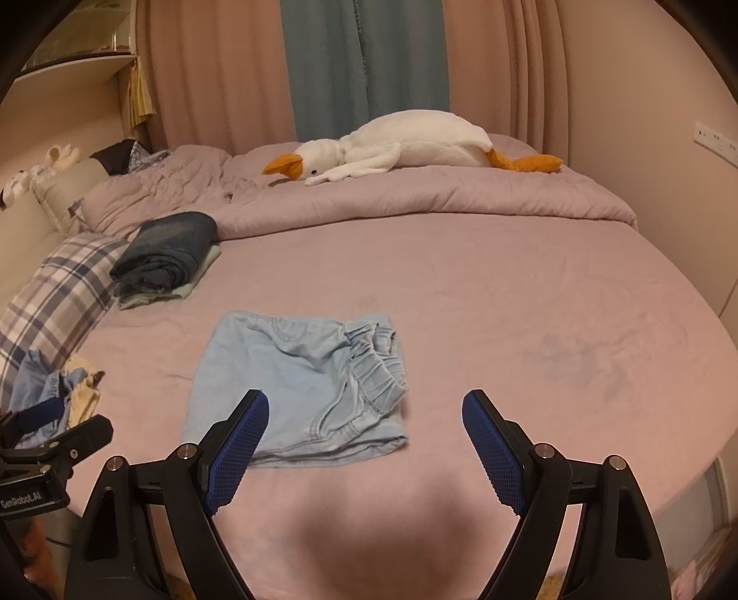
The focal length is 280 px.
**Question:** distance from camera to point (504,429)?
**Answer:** 8 cm

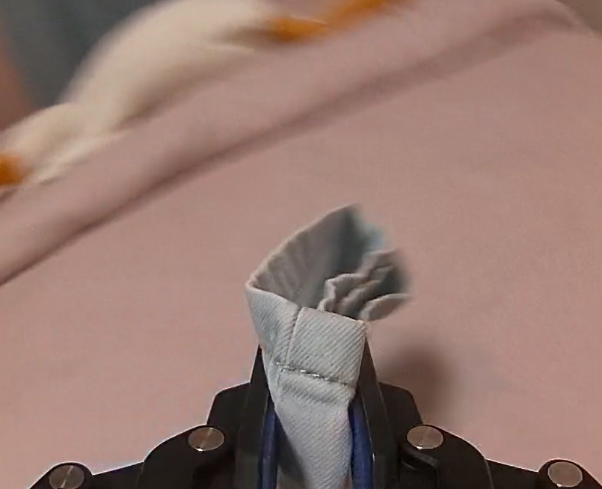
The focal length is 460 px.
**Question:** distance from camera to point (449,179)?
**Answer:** 40 cm

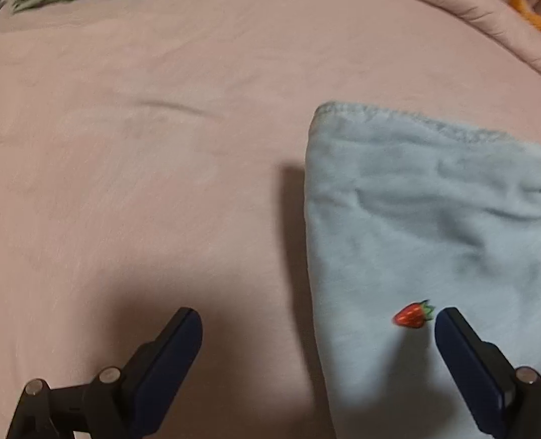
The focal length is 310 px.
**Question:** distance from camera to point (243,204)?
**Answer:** 18 cm

